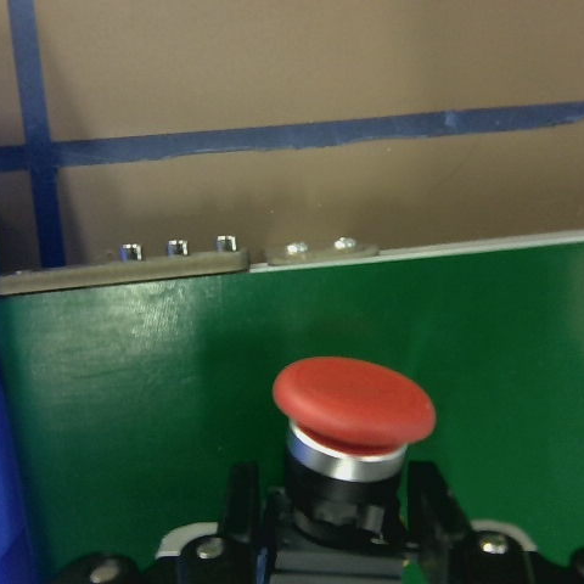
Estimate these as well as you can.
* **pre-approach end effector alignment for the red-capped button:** 0.004 metres right, 0.032 metres up
